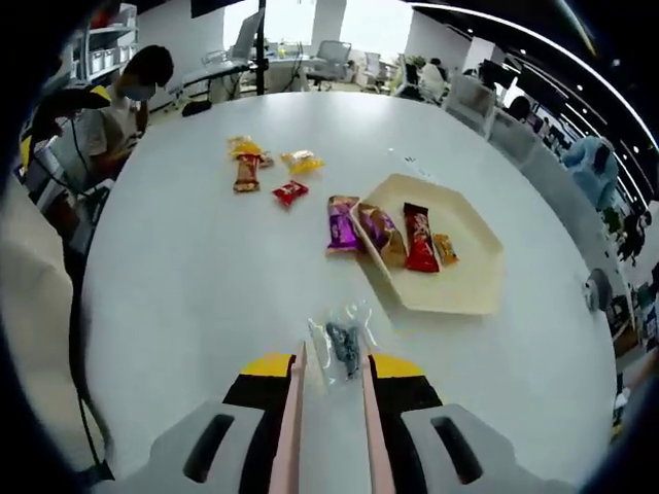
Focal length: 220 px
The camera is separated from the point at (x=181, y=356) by 0.146 m.
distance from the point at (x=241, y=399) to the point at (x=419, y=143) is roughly 0.544 m
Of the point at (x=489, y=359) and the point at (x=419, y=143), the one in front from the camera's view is the point at (x=489, y=359).
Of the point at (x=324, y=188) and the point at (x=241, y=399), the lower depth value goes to the point at (x=241, y=399).
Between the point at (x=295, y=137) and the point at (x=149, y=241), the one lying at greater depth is the point at (x=295, y=137).
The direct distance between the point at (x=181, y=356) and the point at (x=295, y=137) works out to 0.391 m.
